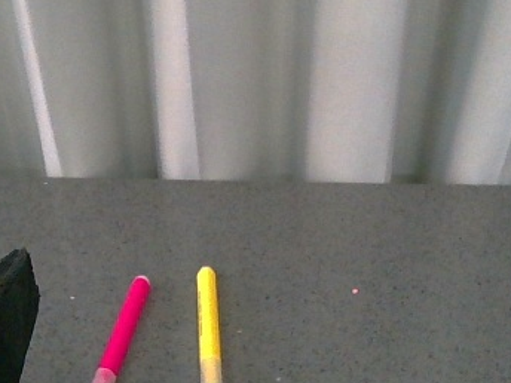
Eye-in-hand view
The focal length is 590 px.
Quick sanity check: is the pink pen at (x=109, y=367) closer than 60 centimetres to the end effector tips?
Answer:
Yes
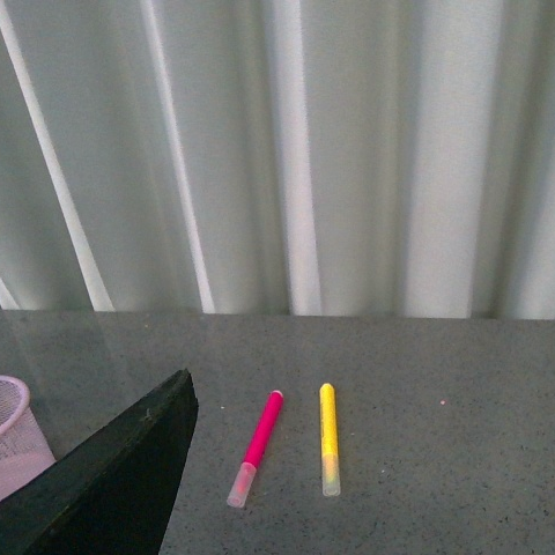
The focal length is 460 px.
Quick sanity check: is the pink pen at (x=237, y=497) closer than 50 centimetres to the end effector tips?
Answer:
Yes
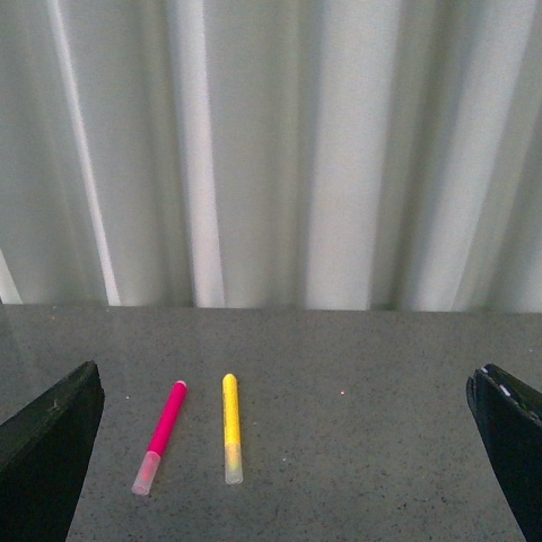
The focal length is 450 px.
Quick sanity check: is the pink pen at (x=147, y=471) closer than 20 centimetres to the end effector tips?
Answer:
No
